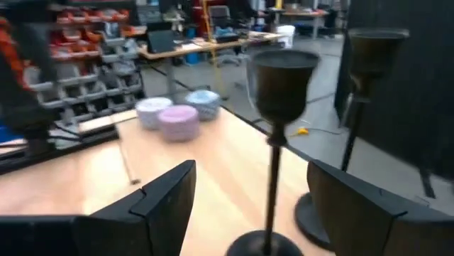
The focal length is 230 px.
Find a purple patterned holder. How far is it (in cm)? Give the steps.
Pixel: (179, 118)
Edge pixels: (159, 123), (198, 123)
Size in the image = 198 − 159 = 39 px
True size ≈ 5.9 cm
Distance from the camera = focal length × true size / size in the image = 230 × 5.9 / 39 = 34.8 cm
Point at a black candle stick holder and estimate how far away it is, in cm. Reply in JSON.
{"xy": [376, 42], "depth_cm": 13.2}
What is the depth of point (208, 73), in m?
4.411
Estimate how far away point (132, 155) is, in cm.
33.5
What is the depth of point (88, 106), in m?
2.163
